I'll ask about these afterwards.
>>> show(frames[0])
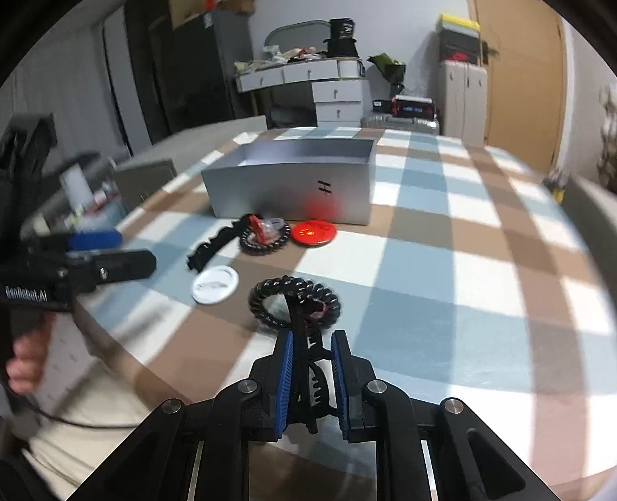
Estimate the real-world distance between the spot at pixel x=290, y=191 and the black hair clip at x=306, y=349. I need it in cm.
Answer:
16.7 cm.
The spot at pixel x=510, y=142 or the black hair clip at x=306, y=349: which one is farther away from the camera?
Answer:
The spot at pixel x=510, y=142.
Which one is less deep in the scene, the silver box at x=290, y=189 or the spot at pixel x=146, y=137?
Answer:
The silver box at x=290, y=189.
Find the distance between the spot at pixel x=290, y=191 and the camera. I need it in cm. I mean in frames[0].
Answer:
24.3 cm.
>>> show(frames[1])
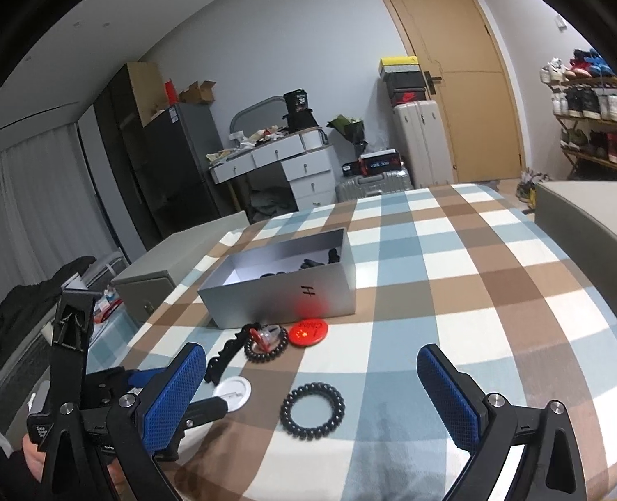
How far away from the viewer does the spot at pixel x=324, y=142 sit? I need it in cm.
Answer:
175.1 cm.
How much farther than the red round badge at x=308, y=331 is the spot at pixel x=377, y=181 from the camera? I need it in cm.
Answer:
117.0 cm.
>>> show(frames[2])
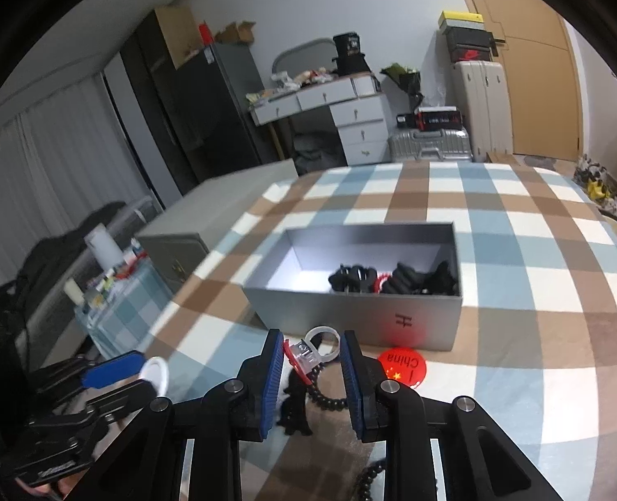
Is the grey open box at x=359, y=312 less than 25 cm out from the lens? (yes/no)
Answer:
Yes.
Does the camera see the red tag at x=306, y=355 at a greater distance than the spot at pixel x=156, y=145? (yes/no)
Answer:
No.
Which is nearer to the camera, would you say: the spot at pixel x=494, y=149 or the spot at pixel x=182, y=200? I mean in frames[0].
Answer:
The spot at pixel x=182, y=200.
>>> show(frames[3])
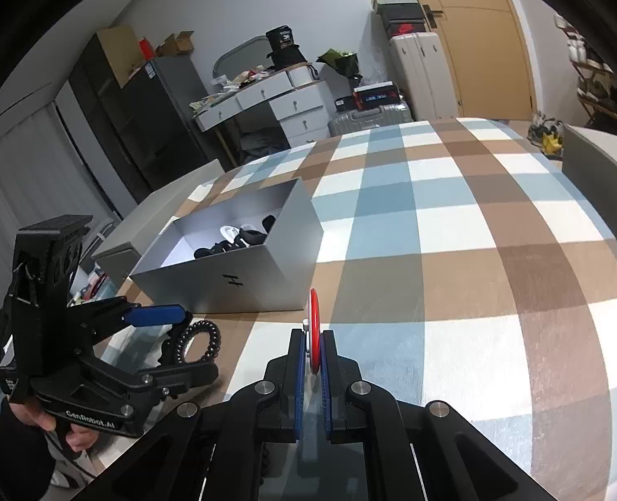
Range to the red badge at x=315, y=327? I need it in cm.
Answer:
11.2 cm.
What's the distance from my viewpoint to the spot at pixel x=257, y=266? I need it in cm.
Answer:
16.3 cm.
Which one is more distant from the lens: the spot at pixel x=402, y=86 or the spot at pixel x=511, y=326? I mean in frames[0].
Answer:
The spot at pixel x=402, y=86.
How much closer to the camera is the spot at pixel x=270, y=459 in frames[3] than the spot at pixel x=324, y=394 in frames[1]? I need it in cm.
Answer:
7.5 cm.
